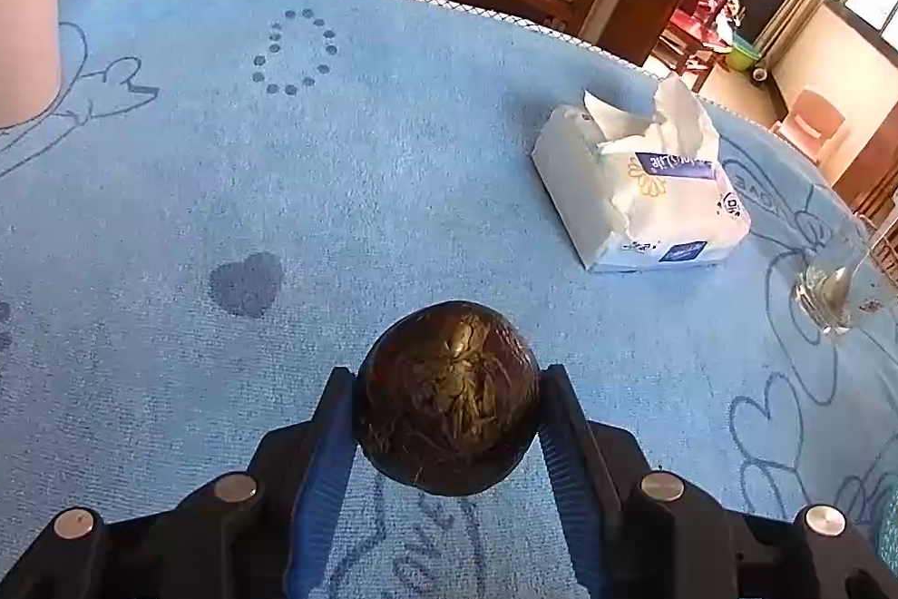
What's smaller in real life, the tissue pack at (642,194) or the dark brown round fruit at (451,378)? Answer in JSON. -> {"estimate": "dark brown round fruit"}
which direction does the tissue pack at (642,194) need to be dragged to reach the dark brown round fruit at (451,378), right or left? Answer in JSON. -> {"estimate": "left"}
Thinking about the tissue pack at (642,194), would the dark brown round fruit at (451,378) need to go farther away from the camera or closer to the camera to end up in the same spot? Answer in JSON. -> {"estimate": "farther"}
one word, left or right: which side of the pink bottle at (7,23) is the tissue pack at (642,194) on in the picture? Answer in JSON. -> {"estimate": "right"}
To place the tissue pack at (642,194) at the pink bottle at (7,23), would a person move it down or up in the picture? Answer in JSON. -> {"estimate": "up"}
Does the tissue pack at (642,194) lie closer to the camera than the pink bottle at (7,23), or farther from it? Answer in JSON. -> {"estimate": "farther"}
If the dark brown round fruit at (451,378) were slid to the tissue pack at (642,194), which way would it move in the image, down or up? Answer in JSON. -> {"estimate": "up"}
